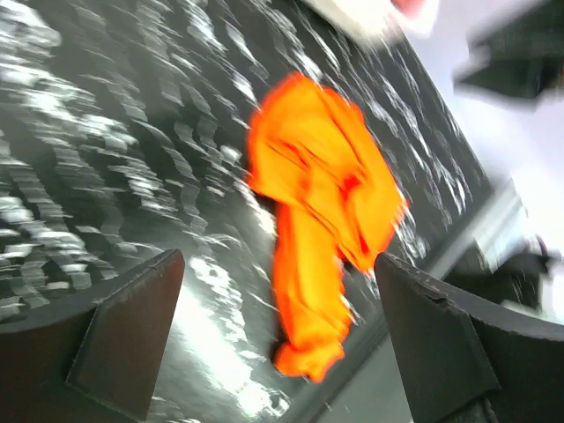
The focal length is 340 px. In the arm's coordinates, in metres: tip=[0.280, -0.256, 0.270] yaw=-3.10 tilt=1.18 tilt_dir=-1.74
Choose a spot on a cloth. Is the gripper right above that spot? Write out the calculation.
Cloth: pixel (315, 160)
Spot straight below the gripper: (170, 287)
Offset right in the picture ≈ 0.159 m
Offset up in the picture ≈ 0.166 m
Picture right, in the arm's axes = (cos(yaw), sin(yaw)) = (cos(-3.10), sin(-3.10)) = (-0.999, -0.042)
Picture up, in the arm's axes = (-sin(yaw), cos(yaw)) = (0.042, -0.999)
Move = offset right * picture right + offset up * picture up = 0.159 * (-0.999, -0.042) + 0.166 * (0.042, -0.999) = (-0.152, -0.173) m
New position = tip + move = (0.280, -0.256) + (-0.152, -0.173) = (0.128, -0.429) m
Length of the move = sqrt((-0.152)^2 + (-0.173)^2) = 0.230 m
Lined up (within 0.02 m)? 0.230 >= 0.02, so no
